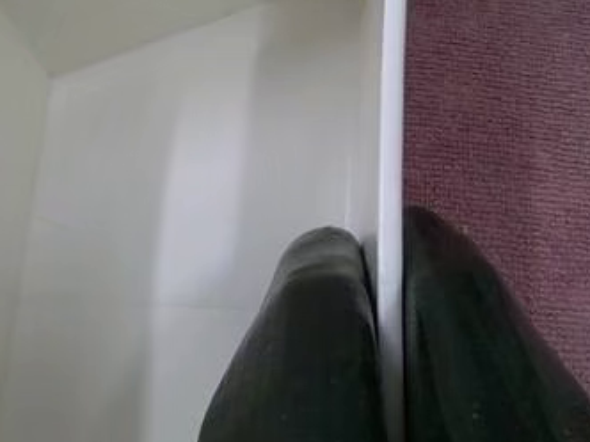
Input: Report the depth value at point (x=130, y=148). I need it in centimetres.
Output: Its depth is about 15.9 centimetres.
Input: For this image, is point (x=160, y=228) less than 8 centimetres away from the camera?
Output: Nope.
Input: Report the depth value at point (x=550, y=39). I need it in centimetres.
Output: 17.2 centimetres, roughly.
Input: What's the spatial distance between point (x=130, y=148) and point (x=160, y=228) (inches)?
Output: About 0.8 inches, straight-line.
